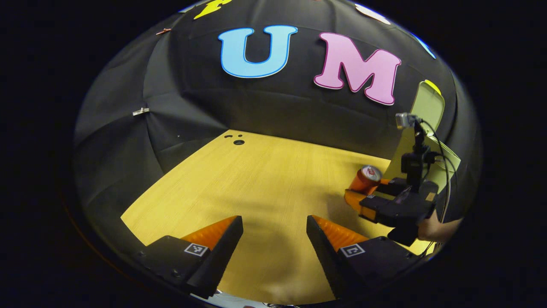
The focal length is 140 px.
Measured from the camera, the closer of pixel column 228, row 229 and pixel column 383, row 121 is pixel column 228, row 229.
Pixel column 377, row 125 and pixel column 286, row 72 sit about 474 mm from each other.
The scene depth at pixel column 208, row 212 is 303 mm.
Of pixel column 385, row 158 and pixel column 283, row 185, the one in front from the camera's view is pixel column 283, row 185.
Measured point to point, pixel column 383, row 121 and pixel column 385, row 158 are 258 mm apart.
The range from the camera to pixel column 377, row 125 is 476 mm.
